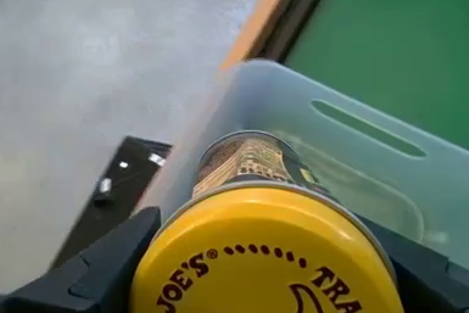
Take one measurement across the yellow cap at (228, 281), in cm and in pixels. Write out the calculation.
True size ≈ 4.4 cm
Opposite edges: (134, 281), (392, 281)
Size in the image = 392 − 134 = 258 px
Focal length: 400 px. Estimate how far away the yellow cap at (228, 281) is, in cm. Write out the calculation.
Distance from the camera = focal length × true size ÷ size in the image = 400 × 4.4 ÷ 258 = 6.8 cm
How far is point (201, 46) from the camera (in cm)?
118.5
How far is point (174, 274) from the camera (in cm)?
6.9
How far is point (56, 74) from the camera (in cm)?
128.2
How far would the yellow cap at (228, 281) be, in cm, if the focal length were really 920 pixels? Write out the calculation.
Distance from the camera = focal length × true size ÷ size in the image = 920 × 4.4 ÷ 258 = 15.7 cm
